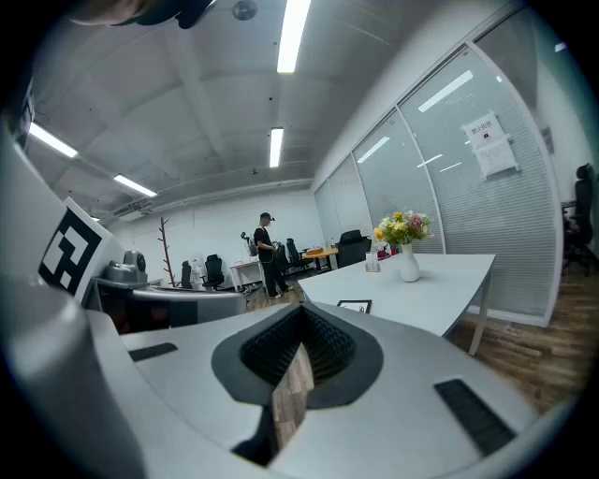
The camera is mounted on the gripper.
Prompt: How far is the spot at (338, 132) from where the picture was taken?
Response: 2.48m

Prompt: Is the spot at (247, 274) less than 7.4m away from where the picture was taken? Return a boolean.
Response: True

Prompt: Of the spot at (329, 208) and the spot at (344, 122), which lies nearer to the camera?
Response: The spot at (344, 122)

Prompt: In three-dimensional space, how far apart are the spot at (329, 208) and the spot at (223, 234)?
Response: 3.21m

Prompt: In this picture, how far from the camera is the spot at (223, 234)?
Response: 3.94m

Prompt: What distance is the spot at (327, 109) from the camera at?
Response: 2.46m

